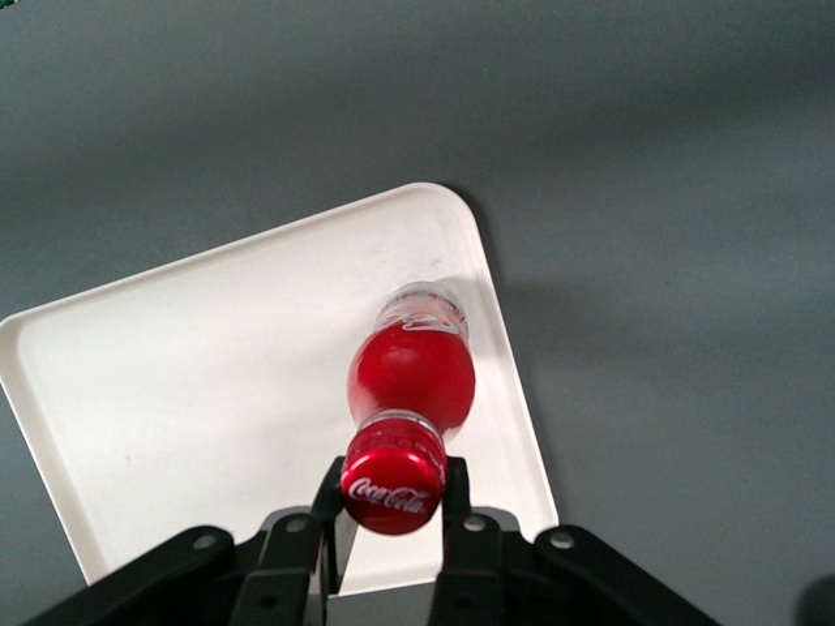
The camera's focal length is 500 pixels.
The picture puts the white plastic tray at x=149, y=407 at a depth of 36.9 centimeters.
